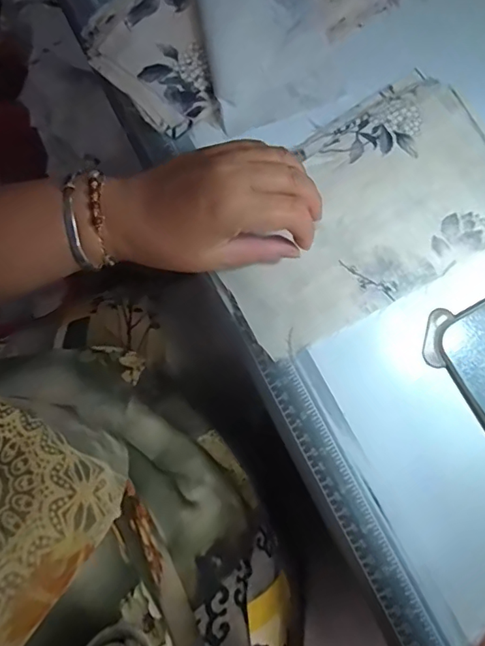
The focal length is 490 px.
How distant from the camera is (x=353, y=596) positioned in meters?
0.46

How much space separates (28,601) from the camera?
189 millimetres

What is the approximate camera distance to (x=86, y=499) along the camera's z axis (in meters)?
0.22

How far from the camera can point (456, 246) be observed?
34.8cm

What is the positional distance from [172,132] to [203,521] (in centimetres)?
27.4

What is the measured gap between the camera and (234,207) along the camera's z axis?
0.27 metres

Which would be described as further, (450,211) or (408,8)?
(408,8)

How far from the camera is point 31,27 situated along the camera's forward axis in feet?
2.48

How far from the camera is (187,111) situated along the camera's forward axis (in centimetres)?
37.1

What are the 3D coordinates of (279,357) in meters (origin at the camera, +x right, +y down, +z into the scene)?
(0.026, 0.022, 0.341)

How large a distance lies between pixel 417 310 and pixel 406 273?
0.03 meters

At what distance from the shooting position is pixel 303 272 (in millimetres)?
347

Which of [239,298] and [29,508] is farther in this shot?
[239,298]

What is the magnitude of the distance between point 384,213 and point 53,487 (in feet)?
0.90

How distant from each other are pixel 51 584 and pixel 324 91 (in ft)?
1.20

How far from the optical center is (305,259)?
34.7cm

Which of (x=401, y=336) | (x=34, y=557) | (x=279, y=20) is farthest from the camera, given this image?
(x=279, y=20)

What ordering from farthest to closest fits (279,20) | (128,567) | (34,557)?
(279,20) → (128,567) → (34,557)

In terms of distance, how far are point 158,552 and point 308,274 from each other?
0.627 ft

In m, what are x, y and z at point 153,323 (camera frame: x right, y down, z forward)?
(-0.086, -0.002, 0.489)

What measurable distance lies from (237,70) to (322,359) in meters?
0.23

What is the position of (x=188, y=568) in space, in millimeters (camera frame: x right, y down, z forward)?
(-27, 127, 281)

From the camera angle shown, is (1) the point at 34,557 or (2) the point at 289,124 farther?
(2) the point at 289,124
